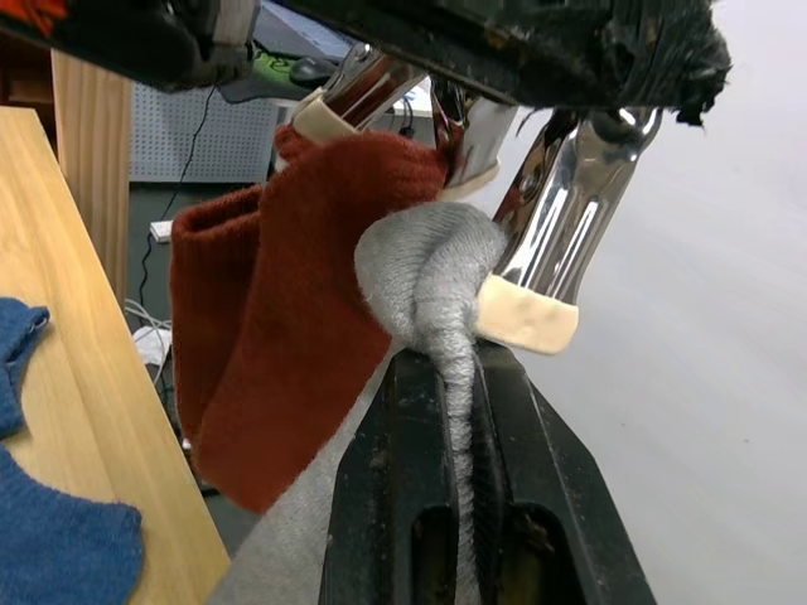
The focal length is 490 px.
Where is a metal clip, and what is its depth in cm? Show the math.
Position in the image: (371, 78)
Edge pixels: (345, 58), (392, 105)
Apparent size = sqrt((392 - 345)^2 + (105 - 58)^2) = 66 px
Real size ≈ 1.8 cm
Distance = focal length * real size / apparent size = 490 * 1.8 / 66 = 13.4 cm
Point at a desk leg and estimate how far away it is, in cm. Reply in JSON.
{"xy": [93, 97], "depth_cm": 35.5}
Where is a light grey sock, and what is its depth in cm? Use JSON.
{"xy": [426, 257], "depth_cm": 8.4}
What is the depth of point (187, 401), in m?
0.174
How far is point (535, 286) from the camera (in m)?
0.089
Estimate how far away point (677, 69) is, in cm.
6.8
